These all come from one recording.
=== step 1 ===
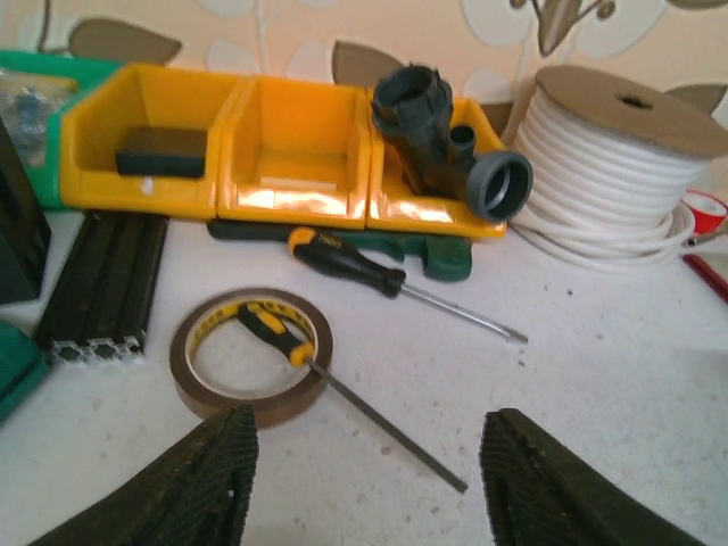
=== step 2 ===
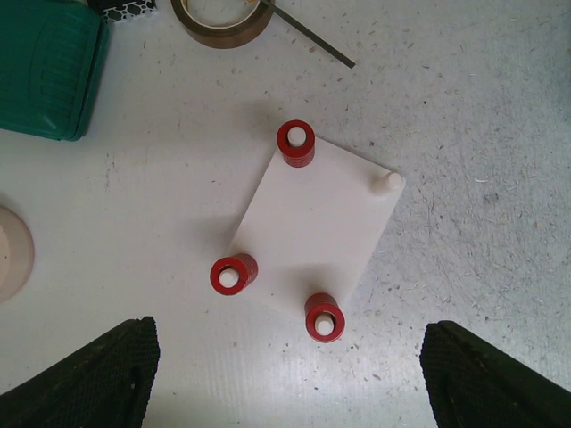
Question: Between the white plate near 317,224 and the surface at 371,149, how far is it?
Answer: 3.5 inches

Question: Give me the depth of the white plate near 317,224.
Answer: 12.6 inches

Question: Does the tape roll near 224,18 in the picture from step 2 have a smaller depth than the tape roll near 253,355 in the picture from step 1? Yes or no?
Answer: no

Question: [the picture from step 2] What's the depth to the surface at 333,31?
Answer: 13.3 inches

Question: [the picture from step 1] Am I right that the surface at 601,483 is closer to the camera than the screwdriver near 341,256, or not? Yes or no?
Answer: yes

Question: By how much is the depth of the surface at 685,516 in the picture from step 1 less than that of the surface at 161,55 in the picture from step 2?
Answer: 4.0 inches

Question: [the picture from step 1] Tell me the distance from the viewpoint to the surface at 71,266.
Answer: 12.1 inches

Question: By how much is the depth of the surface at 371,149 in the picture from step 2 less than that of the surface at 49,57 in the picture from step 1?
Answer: 4.8 inches

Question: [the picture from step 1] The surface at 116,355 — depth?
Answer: 10.8 inches

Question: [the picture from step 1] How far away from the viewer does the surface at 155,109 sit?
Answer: 18.4 inches

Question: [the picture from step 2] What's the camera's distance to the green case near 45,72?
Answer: 11.9 inches

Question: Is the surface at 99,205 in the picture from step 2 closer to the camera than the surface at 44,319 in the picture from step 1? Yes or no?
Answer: no

